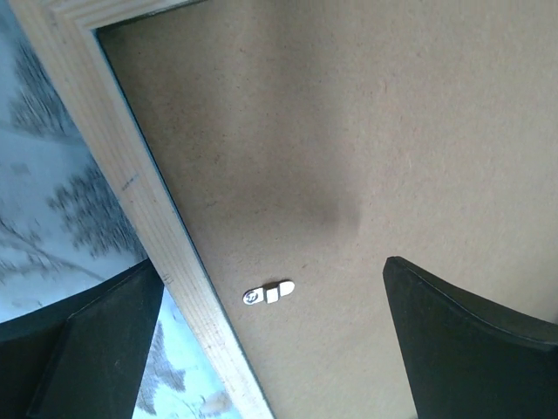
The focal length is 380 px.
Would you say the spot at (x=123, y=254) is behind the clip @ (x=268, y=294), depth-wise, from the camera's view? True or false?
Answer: false
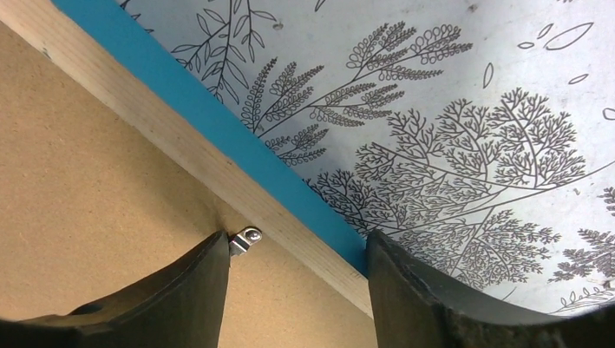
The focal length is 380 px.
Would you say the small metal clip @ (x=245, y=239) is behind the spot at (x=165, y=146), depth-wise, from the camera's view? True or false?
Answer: true
